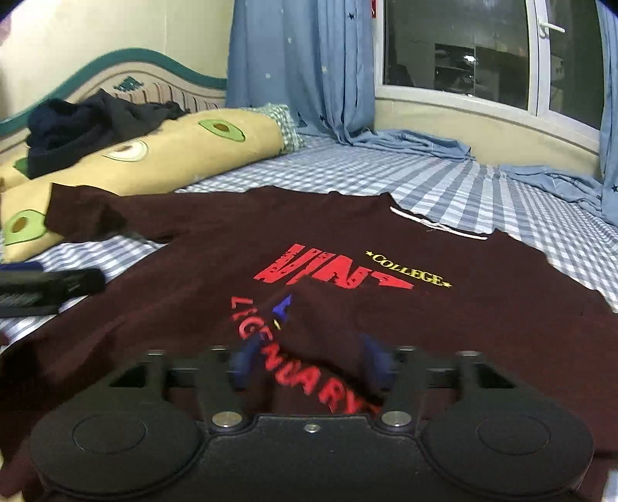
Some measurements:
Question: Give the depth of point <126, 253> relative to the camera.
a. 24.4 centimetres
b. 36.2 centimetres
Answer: b

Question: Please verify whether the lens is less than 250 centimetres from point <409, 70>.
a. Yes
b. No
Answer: a

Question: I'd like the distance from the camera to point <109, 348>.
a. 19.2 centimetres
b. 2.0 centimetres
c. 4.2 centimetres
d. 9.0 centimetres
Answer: a

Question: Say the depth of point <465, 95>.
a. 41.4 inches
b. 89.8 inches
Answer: a

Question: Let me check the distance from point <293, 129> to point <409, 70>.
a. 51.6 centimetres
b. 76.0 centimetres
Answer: b

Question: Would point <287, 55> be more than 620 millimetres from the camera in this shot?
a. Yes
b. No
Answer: a

